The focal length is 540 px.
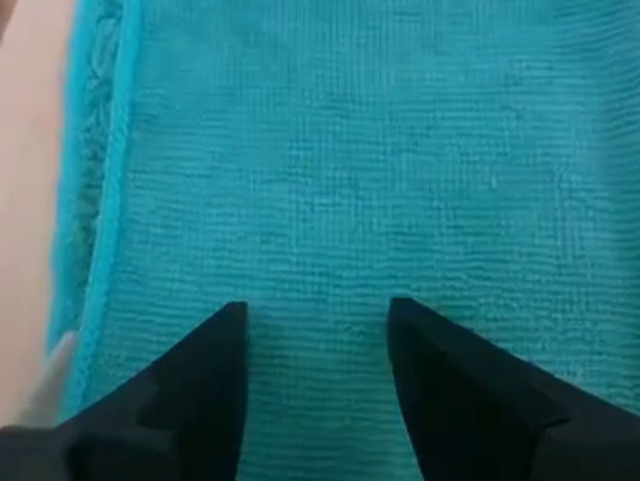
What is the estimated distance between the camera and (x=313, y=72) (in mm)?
126

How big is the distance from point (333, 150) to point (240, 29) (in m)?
0.038

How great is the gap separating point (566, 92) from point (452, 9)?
33 millimetres

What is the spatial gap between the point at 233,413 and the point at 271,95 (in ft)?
0.239

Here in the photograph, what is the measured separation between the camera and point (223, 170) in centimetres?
12.0

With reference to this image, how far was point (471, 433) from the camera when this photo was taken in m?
0.074

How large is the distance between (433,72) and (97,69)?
0.264ft

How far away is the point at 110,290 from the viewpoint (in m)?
0.113

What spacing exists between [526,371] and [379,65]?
0.079 meters

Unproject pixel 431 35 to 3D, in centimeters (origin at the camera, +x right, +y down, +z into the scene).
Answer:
(2.6, -4.9, 13.0)

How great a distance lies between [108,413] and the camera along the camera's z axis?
60mm

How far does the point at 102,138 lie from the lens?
0.122m

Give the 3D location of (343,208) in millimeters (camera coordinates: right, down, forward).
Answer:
(5, -7, 120)

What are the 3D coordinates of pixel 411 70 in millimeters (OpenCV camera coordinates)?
(21, -40, 127)

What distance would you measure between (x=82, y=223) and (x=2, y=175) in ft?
0.083

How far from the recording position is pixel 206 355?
3.04 inches

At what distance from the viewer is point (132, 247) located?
11.6cm

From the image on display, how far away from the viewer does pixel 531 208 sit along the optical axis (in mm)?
122
